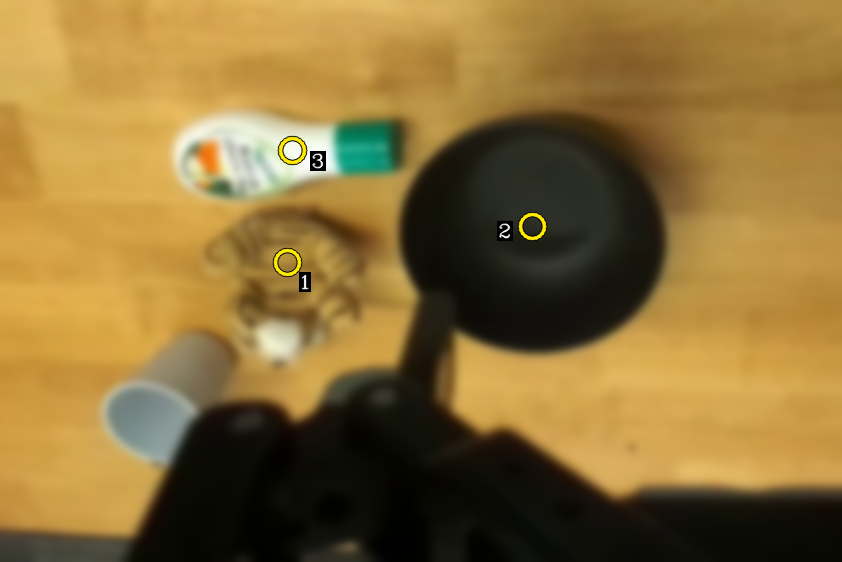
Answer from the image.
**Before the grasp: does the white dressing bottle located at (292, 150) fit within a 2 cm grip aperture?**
nope

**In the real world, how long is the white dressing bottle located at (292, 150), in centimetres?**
approximately 15.0 cm

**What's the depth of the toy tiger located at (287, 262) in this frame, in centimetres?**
approximately 52.2 cm

